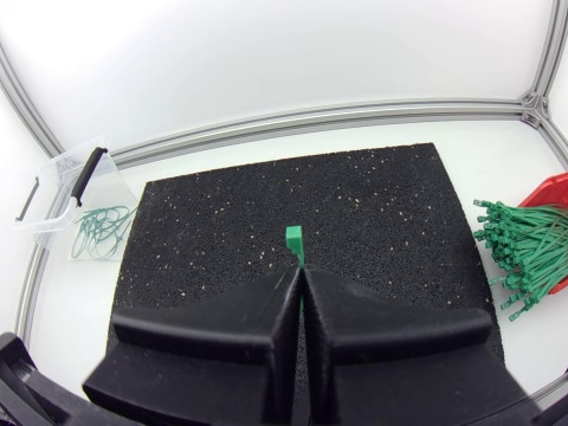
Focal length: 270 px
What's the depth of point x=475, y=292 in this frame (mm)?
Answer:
roughly 288 mm
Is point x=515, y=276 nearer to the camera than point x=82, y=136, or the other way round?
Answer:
point x=515, y=276
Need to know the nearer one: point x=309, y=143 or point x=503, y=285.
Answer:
point x=503, y=285
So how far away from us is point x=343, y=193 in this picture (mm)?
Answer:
roughly 425 mm
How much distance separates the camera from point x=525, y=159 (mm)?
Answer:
roughly 392 mm
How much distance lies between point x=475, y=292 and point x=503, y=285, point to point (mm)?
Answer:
roughly 62 mm
